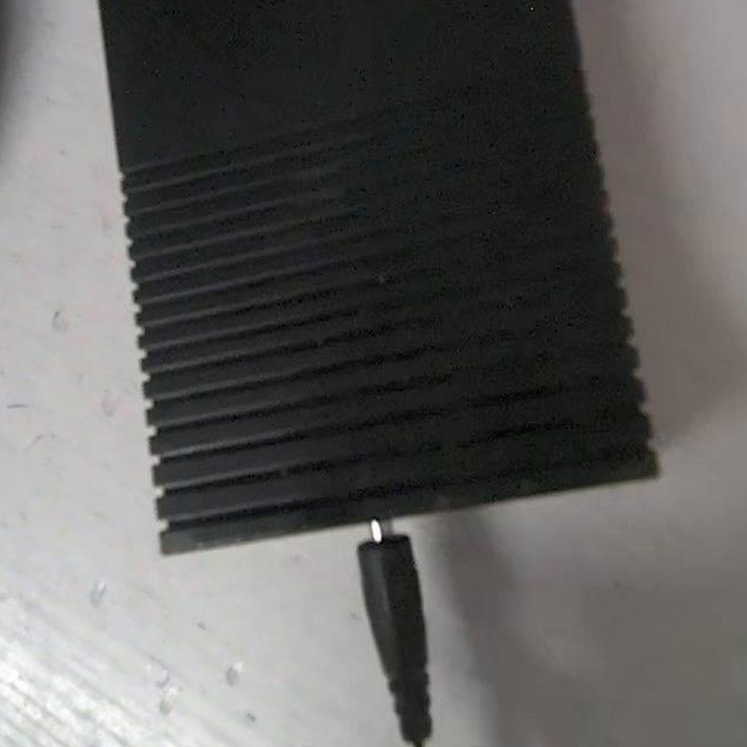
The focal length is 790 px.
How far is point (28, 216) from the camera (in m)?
0.142
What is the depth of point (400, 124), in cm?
10.5
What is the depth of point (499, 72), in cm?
10.3
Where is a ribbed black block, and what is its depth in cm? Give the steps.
Position in the image: (381, 305)
Opposite edges: (117, 120), (576, 49)
Size in pixels = √((576 - 117)² + (120 - 49)²) = 464 px
True size ≈ 6.4 cm
Depth = focal length × true size / size in pixels = 790 × 6.4 / 464 = 10.9 cm
